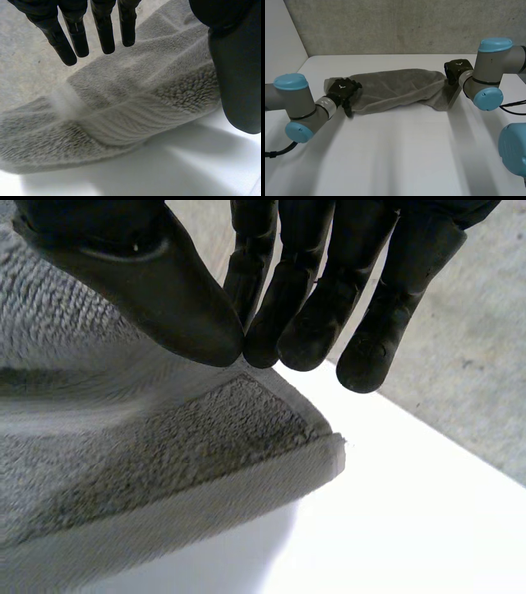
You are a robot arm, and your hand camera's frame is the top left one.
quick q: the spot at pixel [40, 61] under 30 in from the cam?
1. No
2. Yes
2.
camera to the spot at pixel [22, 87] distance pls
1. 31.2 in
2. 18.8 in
2.
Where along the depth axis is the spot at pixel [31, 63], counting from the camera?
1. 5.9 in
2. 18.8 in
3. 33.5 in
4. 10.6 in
2.
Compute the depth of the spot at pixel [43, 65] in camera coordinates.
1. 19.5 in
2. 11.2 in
1.
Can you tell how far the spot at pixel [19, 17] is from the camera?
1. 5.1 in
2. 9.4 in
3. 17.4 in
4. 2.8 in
3.
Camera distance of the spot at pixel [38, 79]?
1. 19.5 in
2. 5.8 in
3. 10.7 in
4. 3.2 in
1.
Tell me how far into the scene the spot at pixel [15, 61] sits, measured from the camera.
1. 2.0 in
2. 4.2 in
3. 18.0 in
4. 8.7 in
3.
